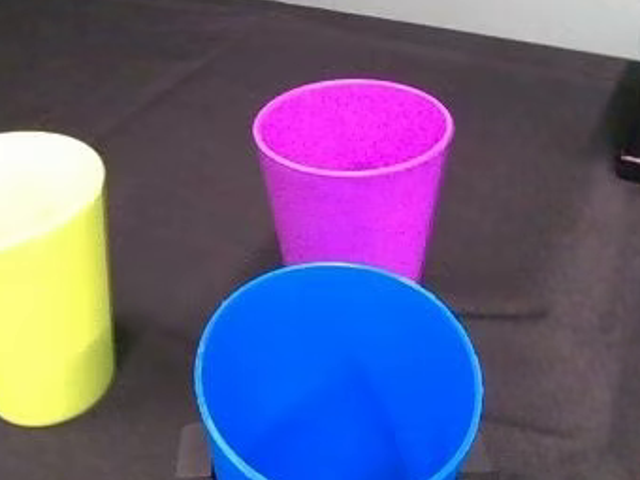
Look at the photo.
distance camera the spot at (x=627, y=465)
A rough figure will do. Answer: Roughly 23 centimetres
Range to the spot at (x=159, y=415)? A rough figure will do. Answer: Roughly 25 centimetres
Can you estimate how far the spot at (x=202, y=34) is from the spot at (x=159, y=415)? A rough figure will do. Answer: Roughly 34 centimetres
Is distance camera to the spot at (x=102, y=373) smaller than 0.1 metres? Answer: Nope
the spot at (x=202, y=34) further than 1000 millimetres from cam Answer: Nope
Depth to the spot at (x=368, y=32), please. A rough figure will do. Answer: Roughly 52 centimetres
